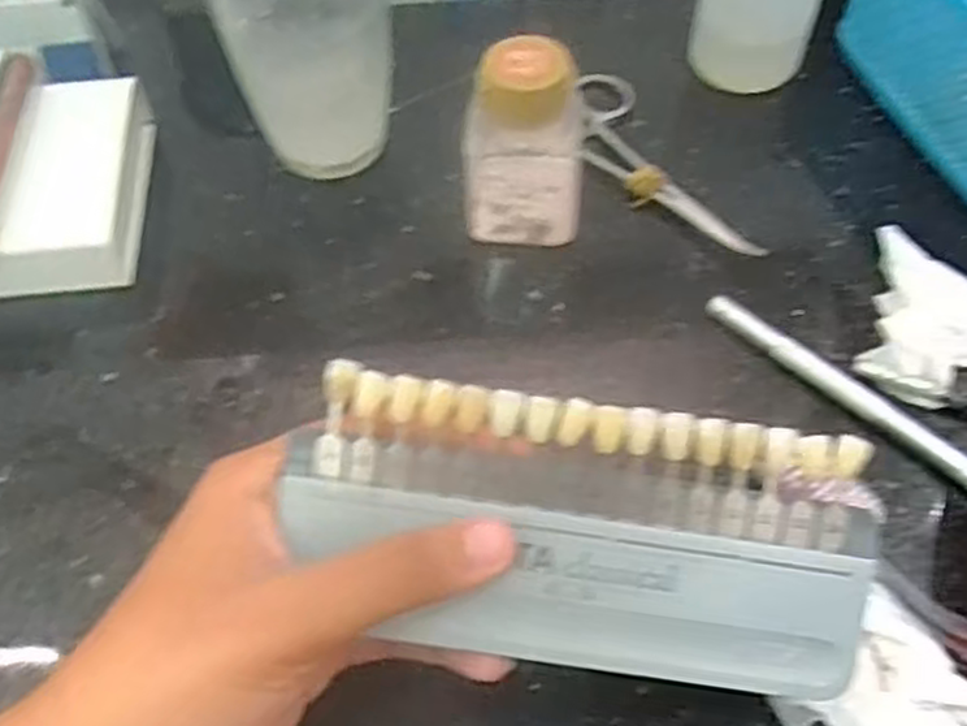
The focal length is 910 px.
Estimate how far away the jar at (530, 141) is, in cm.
33.0
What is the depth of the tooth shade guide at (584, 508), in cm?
23.2
